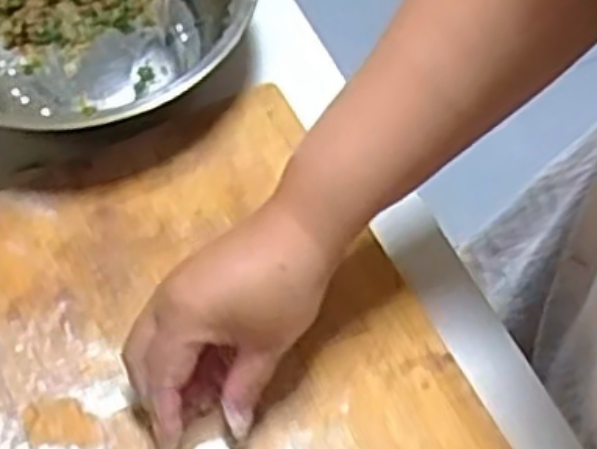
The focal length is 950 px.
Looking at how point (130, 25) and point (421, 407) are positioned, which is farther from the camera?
point (130, 25)

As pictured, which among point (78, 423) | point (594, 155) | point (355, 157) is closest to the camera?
point (355, 157)

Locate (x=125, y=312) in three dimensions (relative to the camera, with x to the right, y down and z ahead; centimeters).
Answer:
(-9.8, 5.0, 54.7)

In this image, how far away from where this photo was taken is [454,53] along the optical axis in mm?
440

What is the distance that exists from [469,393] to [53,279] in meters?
0.248

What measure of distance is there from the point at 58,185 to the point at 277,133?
138mm

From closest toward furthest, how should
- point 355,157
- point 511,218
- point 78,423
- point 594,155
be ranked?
1. point 355,157
2. point 78,423
3. point 594,155
4. point 511,218

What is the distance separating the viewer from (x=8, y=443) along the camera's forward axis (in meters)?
0.510

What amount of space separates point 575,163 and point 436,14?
0.948 feet

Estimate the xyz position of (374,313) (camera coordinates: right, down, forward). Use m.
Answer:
(0.044, 0.051, 0.545)

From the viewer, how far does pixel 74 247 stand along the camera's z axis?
0.568 m

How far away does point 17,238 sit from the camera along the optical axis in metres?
0.572

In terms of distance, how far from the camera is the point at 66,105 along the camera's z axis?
0.643 meters

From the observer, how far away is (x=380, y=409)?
0.518 meters

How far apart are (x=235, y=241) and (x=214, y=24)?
0.249m

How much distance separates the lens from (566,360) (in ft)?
1.952

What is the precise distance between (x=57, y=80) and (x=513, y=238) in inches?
15.43

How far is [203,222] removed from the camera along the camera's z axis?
56.7cm

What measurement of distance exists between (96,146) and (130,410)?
6.98 inches

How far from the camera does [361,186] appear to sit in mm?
455

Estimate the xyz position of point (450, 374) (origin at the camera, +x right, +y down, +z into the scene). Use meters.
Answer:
(0.085, 0.084, 0.525)

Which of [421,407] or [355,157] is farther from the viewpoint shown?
[421,407]

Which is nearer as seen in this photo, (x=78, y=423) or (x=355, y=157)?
(x=355, y=157)
